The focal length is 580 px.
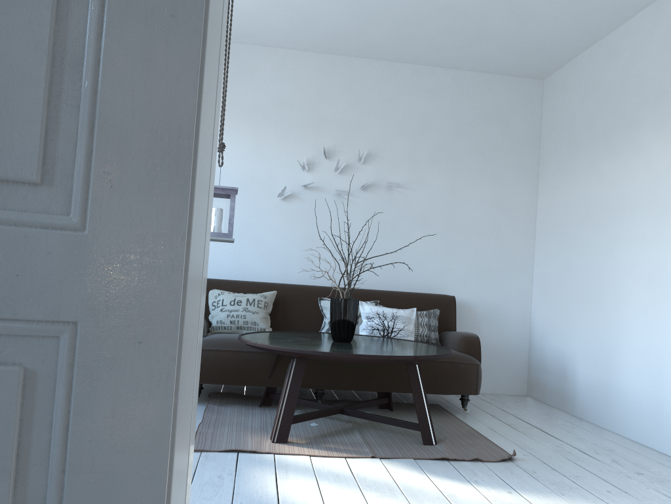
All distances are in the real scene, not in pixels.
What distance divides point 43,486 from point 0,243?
12.0 inches

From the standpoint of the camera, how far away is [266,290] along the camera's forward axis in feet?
15.0

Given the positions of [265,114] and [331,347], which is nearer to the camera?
[331,347]

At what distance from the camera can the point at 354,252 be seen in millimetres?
4927

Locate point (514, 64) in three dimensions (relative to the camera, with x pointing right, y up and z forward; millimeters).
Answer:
(1512, 1675, 4921)

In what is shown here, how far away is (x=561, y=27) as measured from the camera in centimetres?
419

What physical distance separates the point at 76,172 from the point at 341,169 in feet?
14.0

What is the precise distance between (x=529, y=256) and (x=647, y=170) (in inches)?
60.9

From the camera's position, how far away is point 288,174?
487 cm

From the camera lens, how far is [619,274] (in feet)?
12.8

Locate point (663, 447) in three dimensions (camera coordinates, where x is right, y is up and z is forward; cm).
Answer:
(191, -107, 338)

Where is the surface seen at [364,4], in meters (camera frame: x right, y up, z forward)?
(0.20, 1.80, 4.05)

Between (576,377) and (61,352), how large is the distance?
426cm

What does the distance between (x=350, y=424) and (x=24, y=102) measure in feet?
10.2

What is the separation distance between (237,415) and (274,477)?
107 cm

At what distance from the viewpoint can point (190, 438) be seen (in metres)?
1.09

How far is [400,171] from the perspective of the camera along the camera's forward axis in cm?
501

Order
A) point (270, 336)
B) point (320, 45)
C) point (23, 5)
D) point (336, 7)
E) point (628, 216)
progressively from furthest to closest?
point (320, 45) → point (336, 7) → point (628, 216) → point (270, 336) → point (23, 5)

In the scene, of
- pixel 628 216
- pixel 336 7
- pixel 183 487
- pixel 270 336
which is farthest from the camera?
pixel 336 7

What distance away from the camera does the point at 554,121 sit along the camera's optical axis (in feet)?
16.3

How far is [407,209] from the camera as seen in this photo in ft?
16.4

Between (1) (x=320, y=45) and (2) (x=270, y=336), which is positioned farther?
(1) (x=320, y=45)
